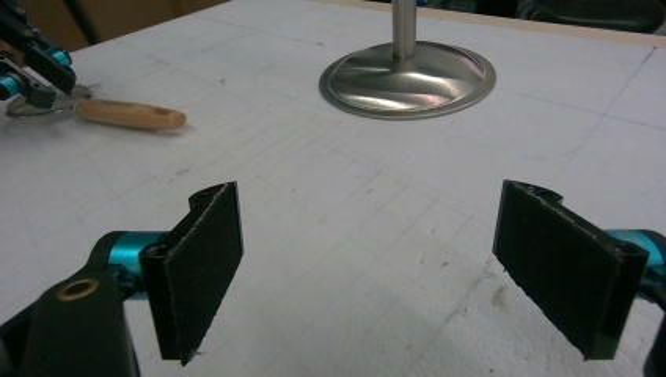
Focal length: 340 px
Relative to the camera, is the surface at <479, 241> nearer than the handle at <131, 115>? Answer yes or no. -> Yes
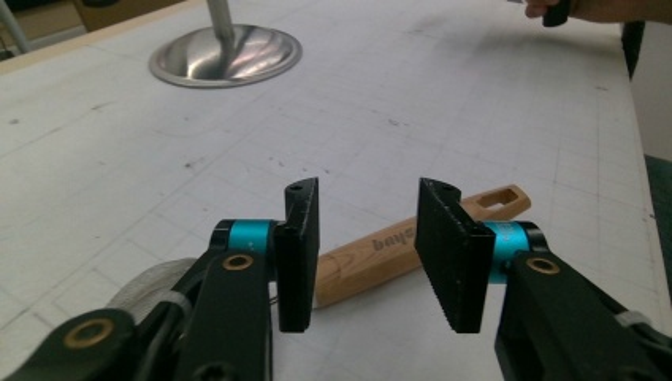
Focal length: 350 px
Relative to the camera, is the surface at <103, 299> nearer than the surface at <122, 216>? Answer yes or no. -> Yes
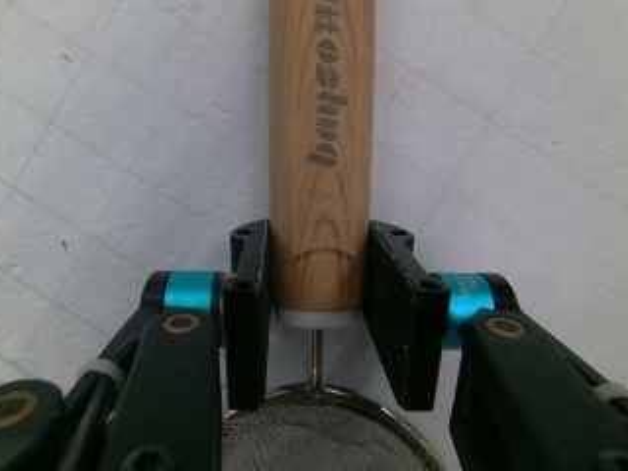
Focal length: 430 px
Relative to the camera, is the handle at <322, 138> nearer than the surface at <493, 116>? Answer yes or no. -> Yes
